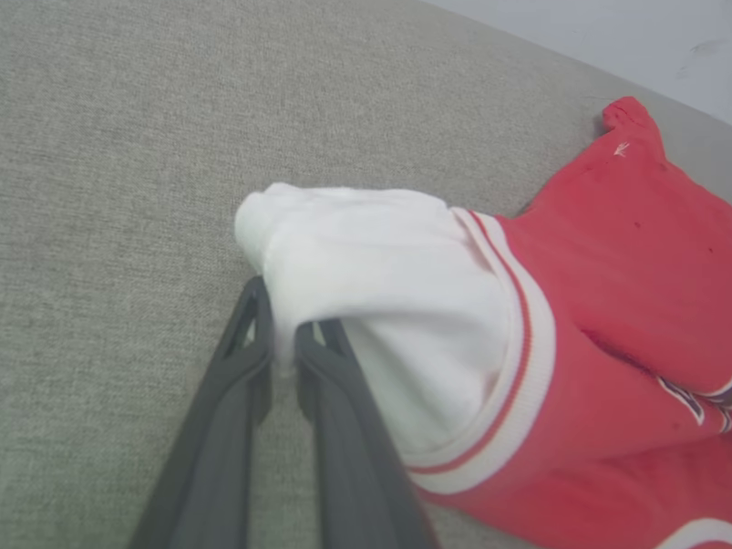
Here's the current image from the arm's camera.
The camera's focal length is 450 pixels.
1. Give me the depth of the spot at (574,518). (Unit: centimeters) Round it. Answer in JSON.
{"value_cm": 16}
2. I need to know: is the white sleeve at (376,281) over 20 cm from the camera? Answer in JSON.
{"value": false}
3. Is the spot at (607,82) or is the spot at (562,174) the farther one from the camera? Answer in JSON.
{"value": "spot at (607,82)"}
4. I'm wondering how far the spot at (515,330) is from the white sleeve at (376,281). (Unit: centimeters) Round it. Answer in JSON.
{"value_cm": 4}
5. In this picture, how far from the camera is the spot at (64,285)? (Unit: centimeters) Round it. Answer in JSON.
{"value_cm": 13}
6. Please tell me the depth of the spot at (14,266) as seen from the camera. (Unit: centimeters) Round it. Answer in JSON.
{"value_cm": 12}
